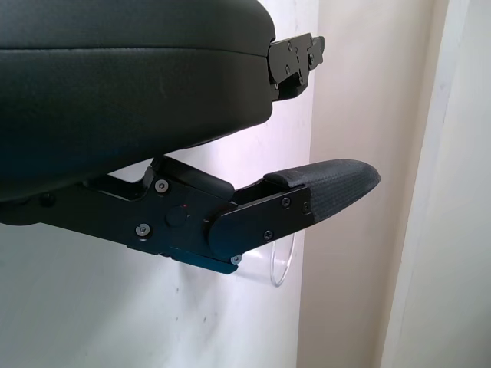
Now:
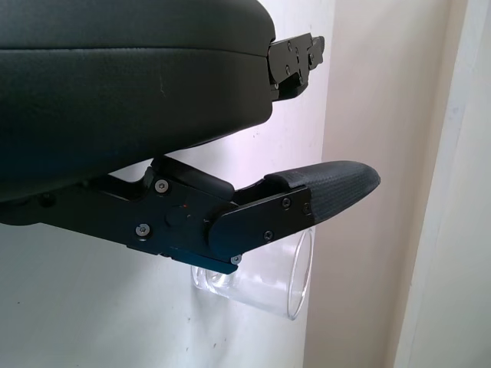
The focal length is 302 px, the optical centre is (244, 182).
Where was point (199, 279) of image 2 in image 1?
hidden
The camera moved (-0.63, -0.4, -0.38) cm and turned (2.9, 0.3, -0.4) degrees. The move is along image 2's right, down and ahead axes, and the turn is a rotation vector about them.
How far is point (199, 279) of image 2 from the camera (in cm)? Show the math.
Match in image 1: hidden, so can't triangulate
Estimated depth ≈ 22.3 cm
